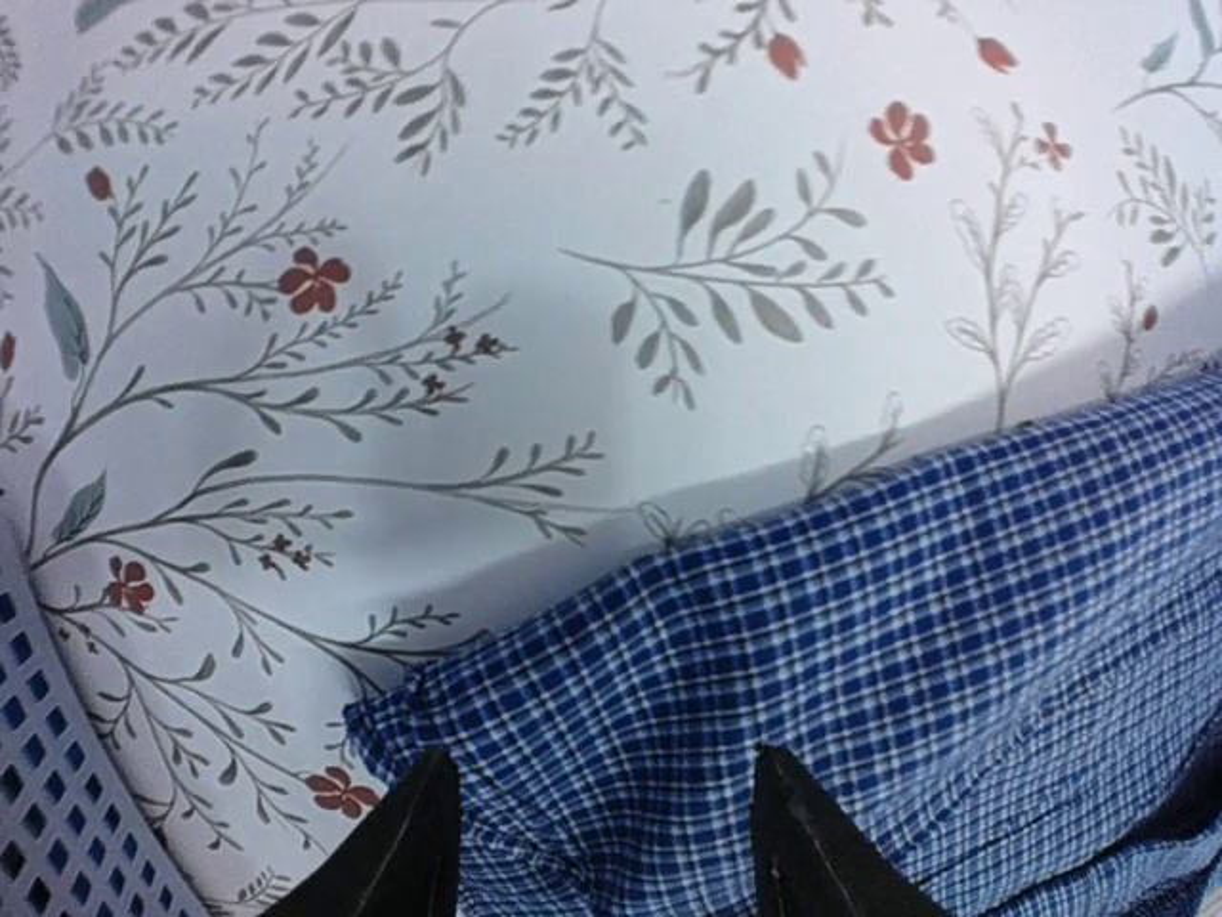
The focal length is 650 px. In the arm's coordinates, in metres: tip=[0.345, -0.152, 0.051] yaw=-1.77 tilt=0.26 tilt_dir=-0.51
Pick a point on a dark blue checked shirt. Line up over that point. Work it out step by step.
Dark blue checked shirt: pixel (978, 639)
Spot straight below the gripper: (595, 686)
Error right in the image ≈ 0.078 m
Error up in the image ≈ 0.010 m
Image right, in the arm's axes = (cos(yaw), sin(yaw)) = (cos(-1.77), sin(-1.77)) = (-0.198, -0.980)
Image up, in the arm's axes = (-sin(yaw), cos(yaw)) = (0.980, -0.198)
Move = error right · image right + error up · image up = 0.078 · (-0.198, -0.980) + 0.010 · (0.980, -0.198) = (-0.006, -0.078) m
Goal = tip + move = (0.345, -0.152) + (-0.006, -0.078) = (0.339, -0.230) m
Length of the move = √((-0.006)² + (-0.078)²) = 0.078 m
Lined up to begin with (within 0.02 m)? 0.078 ≥ 0.02, so no
